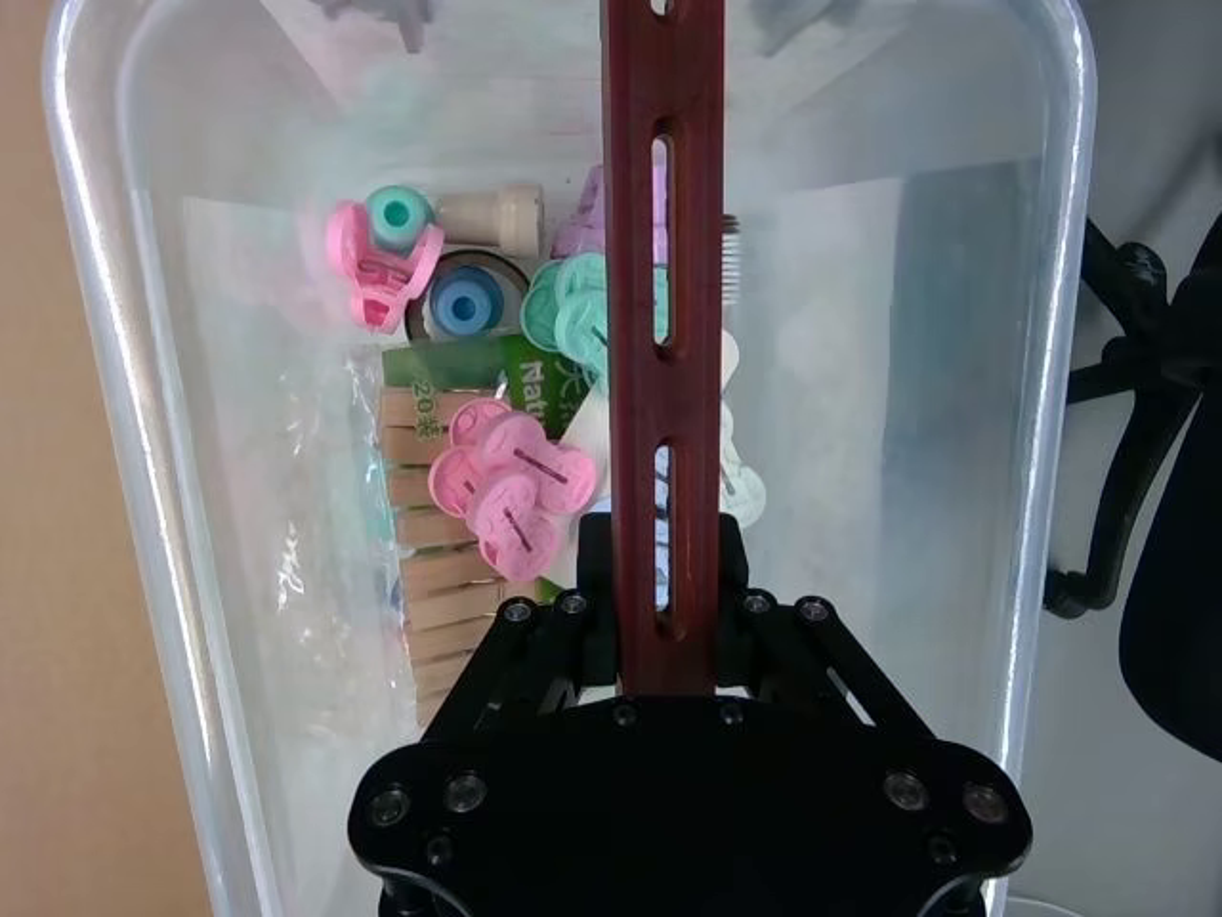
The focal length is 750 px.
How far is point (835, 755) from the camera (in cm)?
11.4
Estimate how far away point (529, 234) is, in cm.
28.8
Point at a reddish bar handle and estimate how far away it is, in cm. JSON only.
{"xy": [663, 62], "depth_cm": 13.2}
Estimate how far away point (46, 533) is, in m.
0.342
